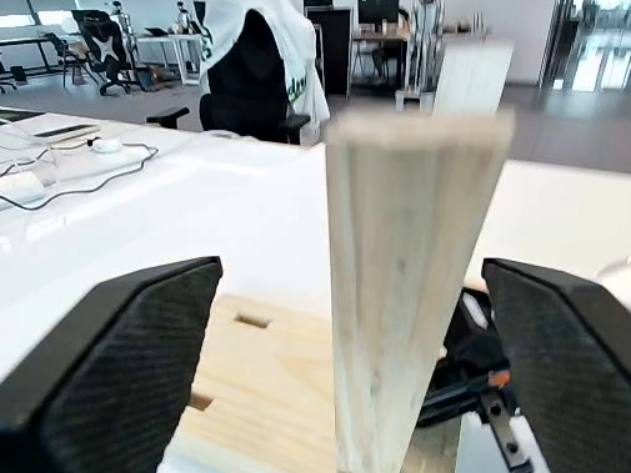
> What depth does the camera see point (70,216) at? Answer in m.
0.52 m
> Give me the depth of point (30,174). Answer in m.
0.64 m
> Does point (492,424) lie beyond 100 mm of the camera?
yes
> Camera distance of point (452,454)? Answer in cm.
21 cm
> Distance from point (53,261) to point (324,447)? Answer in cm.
37 cm
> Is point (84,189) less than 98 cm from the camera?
yes
